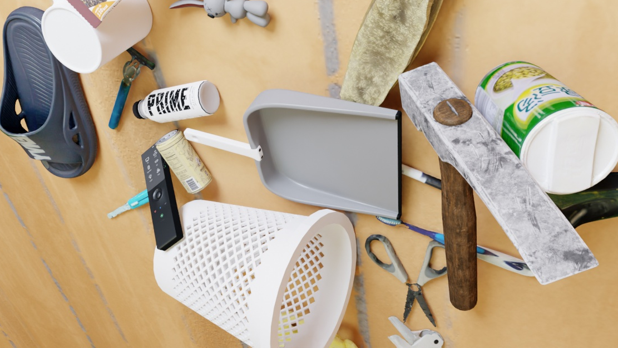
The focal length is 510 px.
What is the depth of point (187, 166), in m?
0.646
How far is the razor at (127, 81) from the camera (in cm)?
65.1
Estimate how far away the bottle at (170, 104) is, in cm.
61.3
